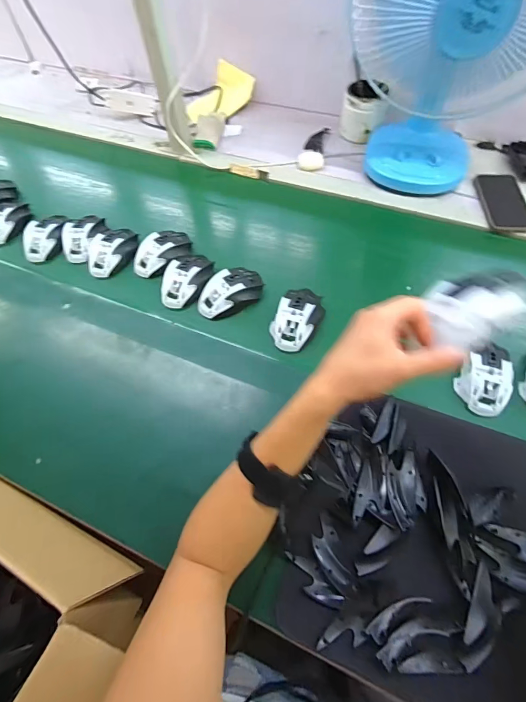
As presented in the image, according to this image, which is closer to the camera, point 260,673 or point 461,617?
point 461,617

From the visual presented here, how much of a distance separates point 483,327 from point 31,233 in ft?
2.459

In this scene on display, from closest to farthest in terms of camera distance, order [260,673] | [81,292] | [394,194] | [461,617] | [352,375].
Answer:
[352,375], [461,617], [260,673], [81,292], [394,194]

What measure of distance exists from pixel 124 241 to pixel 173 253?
98 mm

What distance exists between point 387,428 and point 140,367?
36.6 centimetres

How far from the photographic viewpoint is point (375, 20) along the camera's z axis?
1.733ft

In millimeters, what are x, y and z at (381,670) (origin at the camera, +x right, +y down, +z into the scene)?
(116, 314, 357)

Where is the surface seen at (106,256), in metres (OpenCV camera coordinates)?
(-0.279, -0.168, 0.647)

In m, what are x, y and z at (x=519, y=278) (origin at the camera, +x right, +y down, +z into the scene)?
(0.226, -0.064, 0.320)

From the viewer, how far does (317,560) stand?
405 mm

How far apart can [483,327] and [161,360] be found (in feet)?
1.404

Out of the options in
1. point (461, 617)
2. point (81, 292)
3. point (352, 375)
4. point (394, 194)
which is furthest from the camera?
point (394, 194)

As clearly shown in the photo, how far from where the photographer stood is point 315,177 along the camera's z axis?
768 millimetres

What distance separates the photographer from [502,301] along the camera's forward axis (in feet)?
1.002

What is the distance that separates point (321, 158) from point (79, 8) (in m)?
0.845

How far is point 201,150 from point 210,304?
439mm

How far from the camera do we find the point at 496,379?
1.575 feet

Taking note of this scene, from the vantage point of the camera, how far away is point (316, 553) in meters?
0.408

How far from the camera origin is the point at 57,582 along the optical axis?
34.9 cm

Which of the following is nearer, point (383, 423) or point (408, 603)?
point (408, 603)

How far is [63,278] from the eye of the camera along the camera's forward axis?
0.669 metres

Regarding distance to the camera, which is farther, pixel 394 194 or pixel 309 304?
pixel 394 194

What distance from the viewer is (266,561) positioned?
0.405 metres
